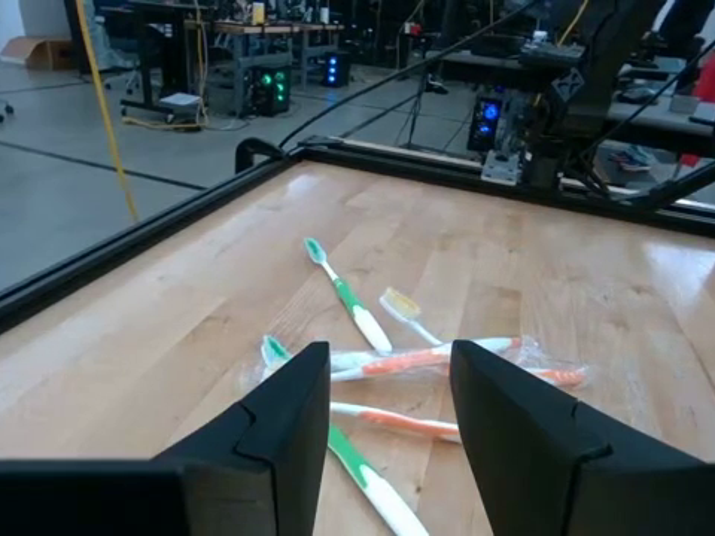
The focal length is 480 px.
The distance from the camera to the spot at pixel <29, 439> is 25 centimeters.
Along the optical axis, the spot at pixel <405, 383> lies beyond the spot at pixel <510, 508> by 25 centimeters.
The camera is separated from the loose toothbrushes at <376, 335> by 37 centimeters.
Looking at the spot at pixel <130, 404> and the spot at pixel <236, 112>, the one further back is the spot at pixel <236, 112>.
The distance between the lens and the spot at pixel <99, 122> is 415 centimeters.
